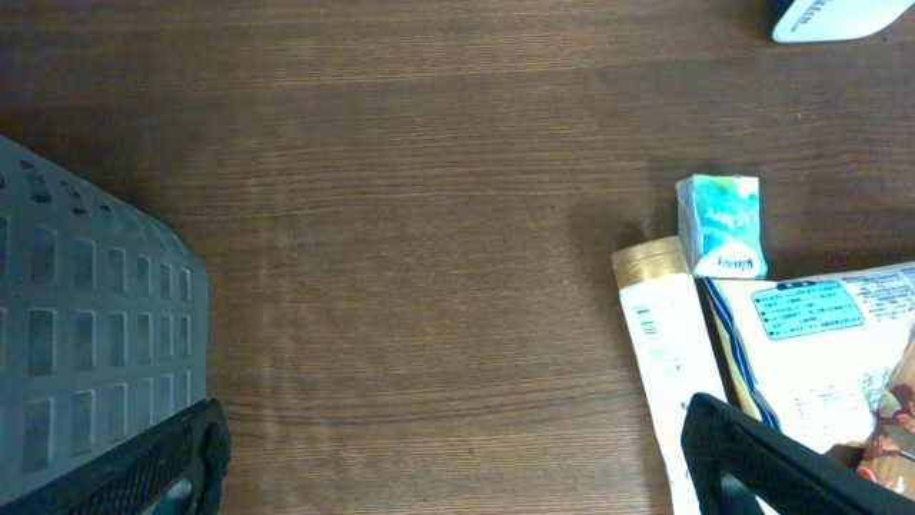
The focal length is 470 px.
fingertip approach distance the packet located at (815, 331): 17.7 cm
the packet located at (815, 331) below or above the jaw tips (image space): above
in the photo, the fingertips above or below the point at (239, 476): above
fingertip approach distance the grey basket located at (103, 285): 12.7 cm
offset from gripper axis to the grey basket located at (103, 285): left 17.6 cm; down 4.0 cm
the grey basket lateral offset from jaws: left 17.6 cm
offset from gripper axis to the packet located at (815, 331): right 23.2 cm; down 10.1 cm
